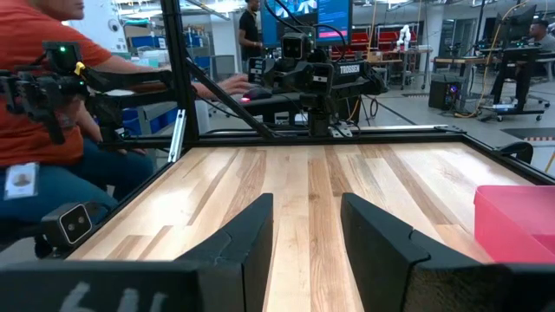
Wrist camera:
How far off is point [506, 31] from whoever took this picture? 3.74 meters
How far off is point [503, 83] from whoever took this picture? 3.92 meters
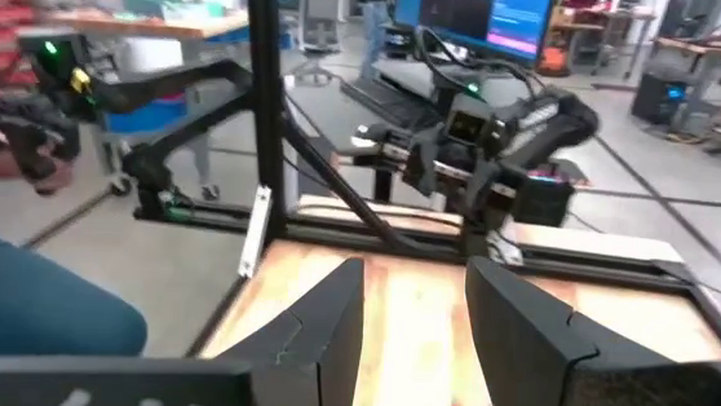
How far off is point [531, 242] from whoever took this picture? 0.80 meters
How far off is point [336, 281] from whoever took this picture? 0.09 meters
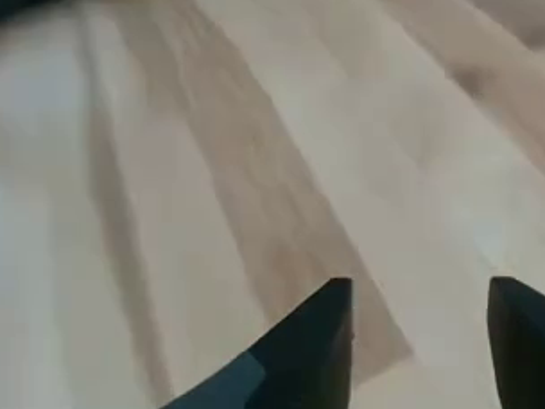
How far off is point [244, 110] from whoever took this picture? 0.34 meters
How far off is point [18, 363] from whoever took this picture? 0.28 meters
